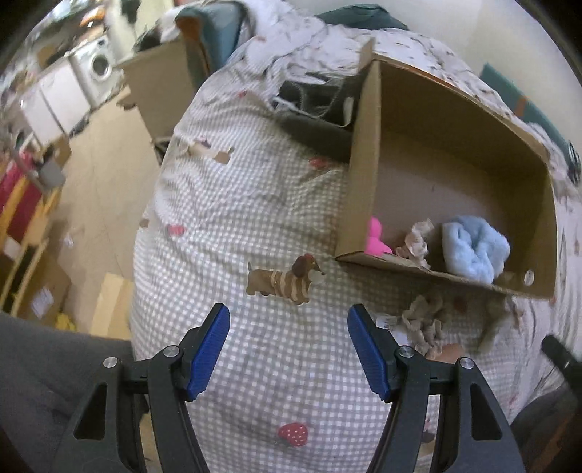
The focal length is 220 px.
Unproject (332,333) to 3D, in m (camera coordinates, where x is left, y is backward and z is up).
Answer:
(-0.036, -0.174, -0.071)

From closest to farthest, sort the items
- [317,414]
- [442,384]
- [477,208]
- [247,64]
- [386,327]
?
[442,384]
[317,414]
[386,327]
[477,208]
[247,64]

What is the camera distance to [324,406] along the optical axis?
135 millimetres

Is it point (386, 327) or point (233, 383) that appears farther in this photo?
point (386, 327)

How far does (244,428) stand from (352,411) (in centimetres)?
8.4

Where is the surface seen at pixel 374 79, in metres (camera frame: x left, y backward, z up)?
(-0.074, -0.143, 0.145)

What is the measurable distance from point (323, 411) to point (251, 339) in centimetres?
8.2

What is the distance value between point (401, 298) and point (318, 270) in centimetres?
8.8

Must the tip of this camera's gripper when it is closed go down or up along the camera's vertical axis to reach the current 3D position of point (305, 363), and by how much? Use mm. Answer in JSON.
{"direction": "down", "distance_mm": 54}

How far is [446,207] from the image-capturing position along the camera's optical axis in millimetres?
223

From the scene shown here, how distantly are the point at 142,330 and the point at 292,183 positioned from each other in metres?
0.224

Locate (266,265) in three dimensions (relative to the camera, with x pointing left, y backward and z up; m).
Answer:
(0.020, -0.203, -0.016)

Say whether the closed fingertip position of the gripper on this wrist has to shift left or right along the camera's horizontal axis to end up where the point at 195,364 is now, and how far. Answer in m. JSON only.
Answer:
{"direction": "left", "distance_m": 0.034}

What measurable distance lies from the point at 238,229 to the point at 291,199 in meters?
0.069

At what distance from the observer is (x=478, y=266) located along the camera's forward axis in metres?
0.155

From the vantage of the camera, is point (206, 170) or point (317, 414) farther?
point (206, 170)

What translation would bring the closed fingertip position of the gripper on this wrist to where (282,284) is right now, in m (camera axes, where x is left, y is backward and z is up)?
(0.005, -0.064, 0.002)

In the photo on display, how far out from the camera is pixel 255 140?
0.917 ft

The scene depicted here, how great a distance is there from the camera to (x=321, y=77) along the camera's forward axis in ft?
1.286

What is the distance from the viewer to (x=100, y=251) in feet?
2.413

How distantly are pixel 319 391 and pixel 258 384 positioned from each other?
4.6 cm

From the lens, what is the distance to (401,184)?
0.229 m

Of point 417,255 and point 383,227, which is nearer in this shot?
point 417,255

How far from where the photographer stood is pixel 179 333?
0.164 metres

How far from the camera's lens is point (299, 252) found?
208mm

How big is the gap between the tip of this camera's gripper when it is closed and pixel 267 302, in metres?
0.062

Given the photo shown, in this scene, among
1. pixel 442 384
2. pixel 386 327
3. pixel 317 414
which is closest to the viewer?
pixel 442 384
